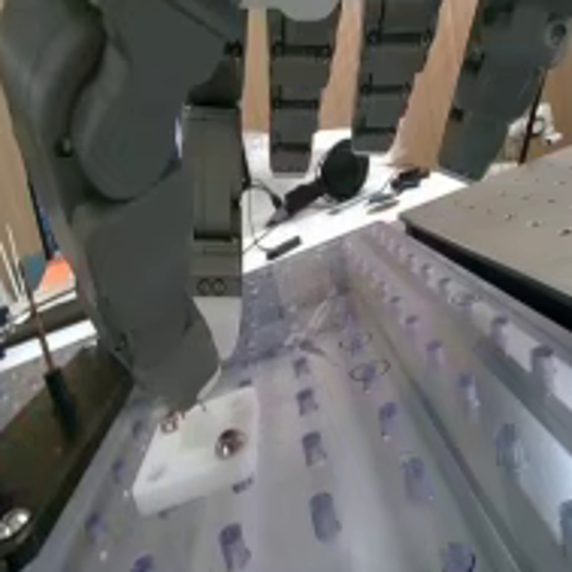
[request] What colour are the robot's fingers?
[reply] Dark grey
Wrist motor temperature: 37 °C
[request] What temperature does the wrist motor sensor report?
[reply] The wrist motor sensor reports 37 °C.
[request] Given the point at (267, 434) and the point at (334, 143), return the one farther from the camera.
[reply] the point at (334, 143)
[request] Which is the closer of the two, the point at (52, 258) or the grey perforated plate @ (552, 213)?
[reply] the grey perforated plate @ (552, 213)
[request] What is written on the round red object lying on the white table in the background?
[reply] The round object on the white table is black, not red, and no writing can be made out on it.
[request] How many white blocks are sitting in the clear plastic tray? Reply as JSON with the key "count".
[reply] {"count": 1}
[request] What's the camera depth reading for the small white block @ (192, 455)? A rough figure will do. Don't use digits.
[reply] thirteen centimetres
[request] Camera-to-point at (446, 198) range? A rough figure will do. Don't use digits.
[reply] thirty-five centimetres
